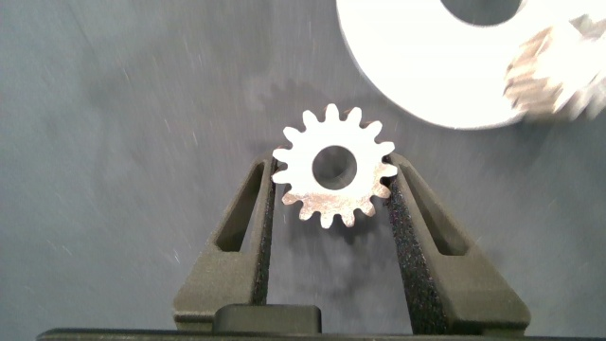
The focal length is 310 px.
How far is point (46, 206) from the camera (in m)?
0.158
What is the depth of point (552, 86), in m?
0.129
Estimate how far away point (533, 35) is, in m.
0.149
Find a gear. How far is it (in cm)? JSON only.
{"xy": [331, 133], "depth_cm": 10.6}
